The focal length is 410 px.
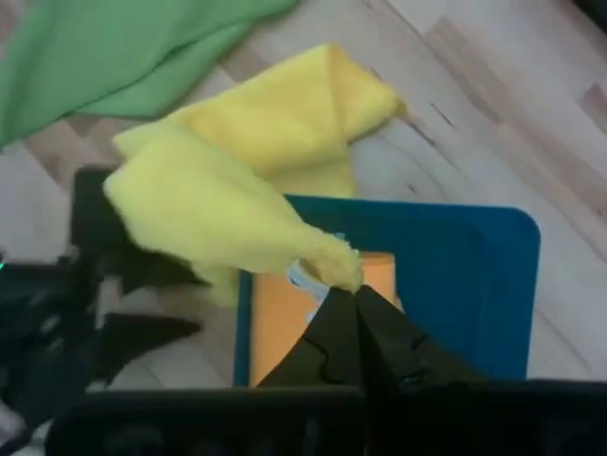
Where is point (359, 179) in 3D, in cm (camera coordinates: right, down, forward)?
(4.4, -3.8, 32.4)

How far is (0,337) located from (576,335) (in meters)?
0.377

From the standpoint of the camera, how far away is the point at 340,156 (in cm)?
31.4

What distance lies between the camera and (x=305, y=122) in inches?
12.14

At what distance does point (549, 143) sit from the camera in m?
0.306

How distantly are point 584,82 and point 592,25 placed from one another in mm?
42

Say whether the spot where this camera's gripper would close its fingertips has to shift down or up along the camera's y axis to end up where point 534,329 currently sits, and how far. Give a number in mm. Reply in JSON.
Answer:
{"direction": "down", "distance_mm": 58}

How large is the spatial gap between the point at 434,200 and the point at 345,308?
0.819 ft

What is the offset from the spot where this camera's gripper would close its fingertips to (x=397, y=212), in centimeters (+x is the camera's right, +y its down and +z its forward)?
(6.1, -3.1, 20.5)

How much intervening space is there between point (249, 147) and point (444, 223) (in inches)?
6.23

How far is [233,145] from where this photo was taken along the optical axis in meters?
0.309

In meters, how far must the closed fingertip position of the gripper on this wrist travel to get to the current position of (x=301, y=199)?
0.213

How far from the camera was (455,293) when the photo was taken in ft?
1.026

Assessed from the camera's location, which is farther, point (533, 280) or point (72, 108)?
point (72, 108)

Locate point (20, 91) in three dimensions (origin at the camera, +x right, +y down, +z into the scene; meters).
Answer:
(-0.241, -0.116, 0.349)

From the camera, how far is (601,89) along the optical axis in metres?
0.301

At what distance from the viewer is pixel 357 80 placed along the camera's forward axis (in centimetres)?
31.0

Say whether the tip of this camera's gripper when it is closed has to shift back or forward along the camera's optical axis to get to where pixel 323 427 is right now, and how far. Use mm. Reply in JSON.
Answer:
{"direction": "back", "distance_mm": 74}

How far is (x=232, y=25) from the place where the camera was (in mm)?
329

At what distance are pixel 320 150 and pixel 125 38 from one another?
0.193 meters

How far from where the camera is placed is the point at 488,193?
0.312 meters

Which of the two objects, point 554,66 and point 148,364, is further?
point 148,364

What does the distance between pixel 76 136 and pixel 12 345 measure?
0.664 ft

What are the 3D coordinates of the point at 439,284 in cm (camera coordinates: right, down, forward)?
(10.4, 4.3, 31.4)
